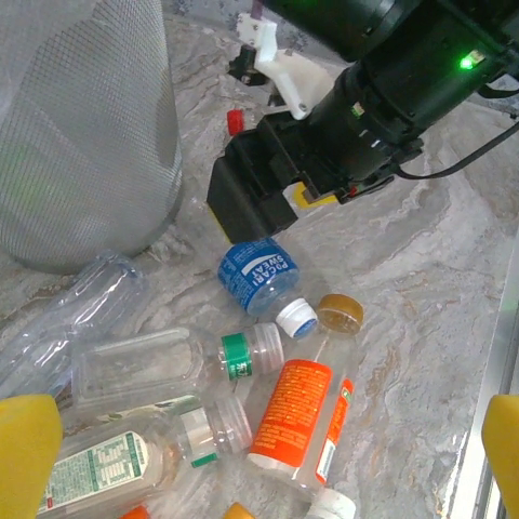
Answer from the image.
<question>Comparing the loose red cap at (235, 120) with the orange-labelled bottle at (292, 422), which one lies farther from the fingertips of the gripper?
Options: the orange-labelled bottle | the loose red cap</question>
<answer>the loose red cap</answer>
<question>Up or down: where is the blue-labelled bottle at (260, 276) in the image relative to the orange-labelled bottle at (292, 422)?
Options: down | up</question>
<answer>up</answer>
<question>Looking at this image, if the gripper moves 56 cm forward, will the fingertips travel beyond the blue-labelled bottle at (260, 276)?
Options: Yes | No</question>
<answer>Yes</answer>
